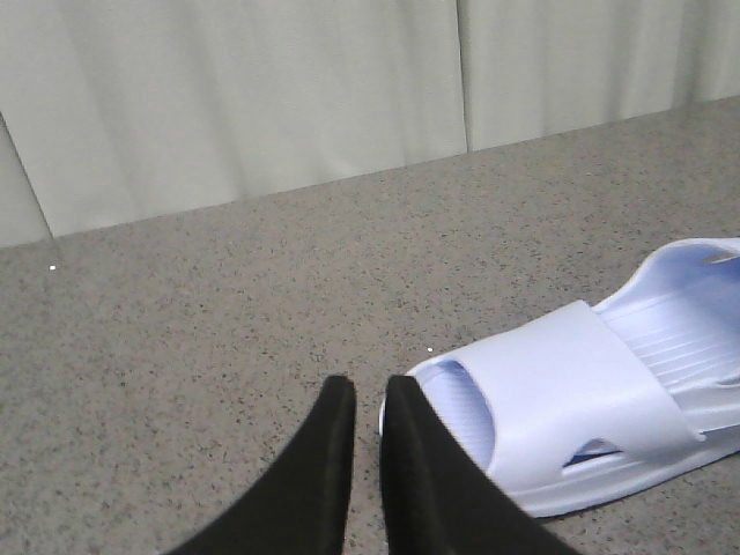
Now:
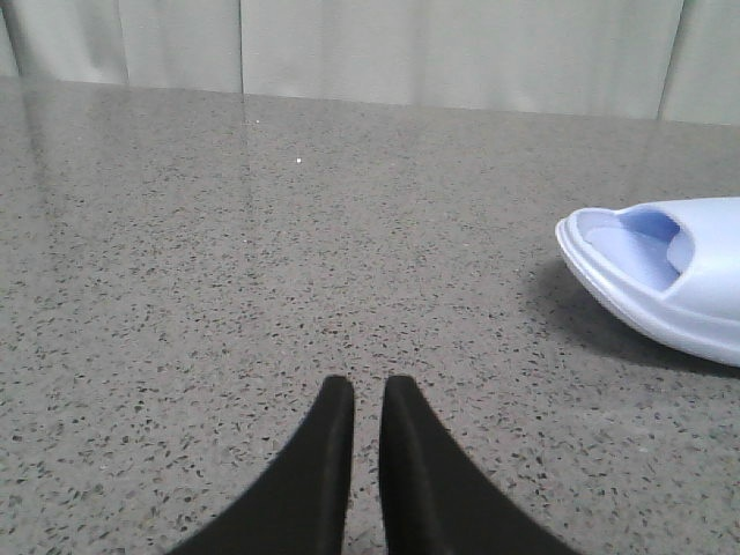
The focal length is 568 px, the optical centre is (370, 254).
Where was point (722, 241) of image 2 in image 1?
[517, 415]
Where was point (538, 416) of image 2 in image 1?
out of view
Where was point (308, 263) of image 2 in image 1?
[155, 508]
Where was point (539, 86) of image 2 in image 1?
[354, 151]
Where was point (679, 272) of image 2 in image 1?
[494, 431]
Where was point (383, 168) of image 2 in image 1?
[218, 316]
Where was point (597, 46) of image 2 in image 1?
[395, 105]
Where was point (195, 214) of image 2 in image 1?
[24, 471]
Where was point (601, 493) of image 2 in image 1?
out of view
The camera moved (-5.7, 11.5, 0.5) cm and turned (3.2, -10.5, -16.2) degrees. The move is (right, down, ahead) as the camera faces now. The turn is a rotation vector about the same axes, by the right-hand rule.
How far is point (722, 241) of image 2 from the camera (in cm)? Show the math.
Same point in image 1: (517, 415)
Lens distortion: small
Without the rotation = (517, 415) rotated by (-3.2, 10.5, 16.2) degrees = (576, 514)
Shift in y = 514 - 241 = 273 px
Pixels from centre = 514 - 254 = 260 px
Depth = (focal length · move down - pixels from centre · move ahead) / shift = (568 · 11.5 - 260 · 0.5) / 273 = (6532 - 130) / 273 = 6402 / 273 = 23.5 cm
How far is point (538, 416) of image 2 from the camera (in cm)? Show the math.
Same point in image 1: out of view, so can't triangulate
Depth by eye ≈ 21.4 cm
